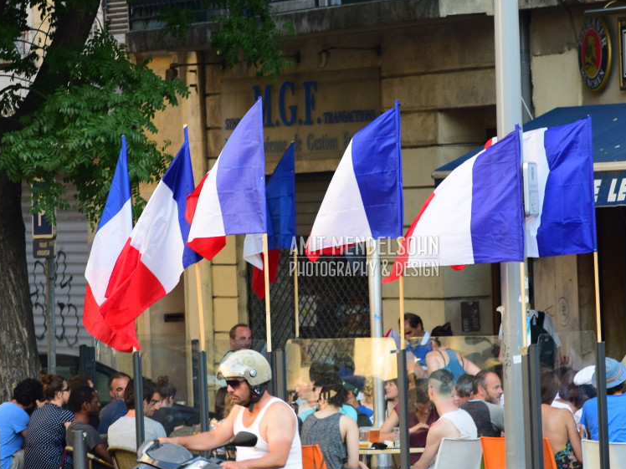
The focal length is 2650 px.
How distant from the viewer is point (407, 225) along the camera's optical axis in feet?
110

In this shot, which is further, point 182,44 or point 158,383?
point 182,44

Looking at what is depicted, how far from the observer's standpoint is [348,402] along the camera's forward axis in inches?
754

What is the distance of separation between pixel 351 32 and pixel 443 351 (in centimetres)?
1490

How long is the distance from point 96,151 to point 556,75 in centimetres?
834

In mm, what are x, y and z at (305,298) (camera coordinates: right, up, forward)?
(-97, -880, 36190)

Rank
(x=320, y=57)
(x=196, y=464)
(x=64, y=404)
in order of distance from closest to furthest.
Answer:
(x=196, y=464) → (x=64, y=404) → (x=320, y=57)

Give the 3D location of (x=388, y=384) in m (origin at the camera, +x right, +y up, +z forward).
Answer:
(0.55, -1.09, 19.16)

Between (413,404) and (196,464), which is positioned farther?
(413,404)

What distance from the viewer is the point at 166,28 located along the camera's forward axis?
94.2ft

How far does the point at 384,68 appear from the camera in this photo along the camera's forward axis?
33474 mm

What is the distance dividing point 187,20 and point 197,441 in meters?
13.9

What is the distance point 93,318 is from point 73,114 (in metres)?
4.53

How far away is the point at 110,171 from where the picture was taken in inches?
979

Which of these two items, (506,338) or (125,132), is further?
(125,132)

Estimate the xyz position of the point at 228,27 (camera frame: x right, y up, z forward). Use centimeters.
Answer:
(-90, 220, 2812)

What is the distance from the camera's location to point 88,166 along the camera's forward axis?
24613 millimetres

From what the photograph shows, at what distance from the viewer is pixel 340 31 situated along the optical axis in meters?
33.0

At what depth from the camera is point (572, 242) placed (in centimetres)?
1859

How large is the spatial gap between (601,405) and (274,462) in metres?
4.95

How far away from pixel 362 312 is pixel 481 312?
222 cm

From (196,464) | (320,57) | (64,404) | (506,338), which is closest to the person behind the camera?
(196,464)

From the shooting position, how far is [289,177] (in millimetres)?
22497
